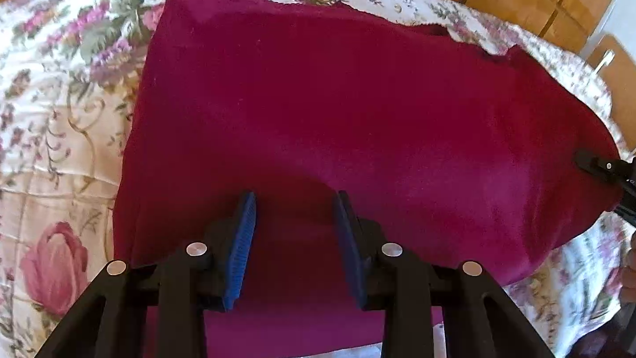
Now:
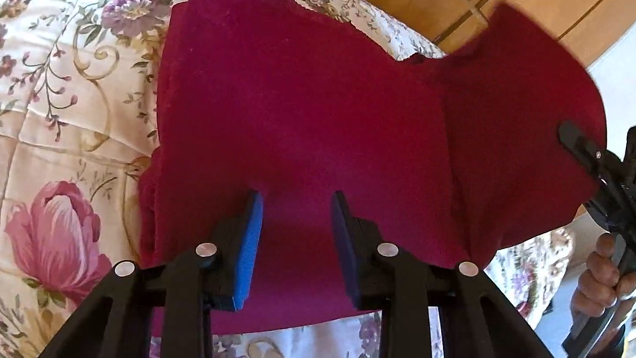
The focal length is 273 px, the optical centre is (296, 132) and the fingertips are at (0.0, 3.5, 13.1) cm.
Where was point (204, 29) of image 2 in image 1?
[170, 55]
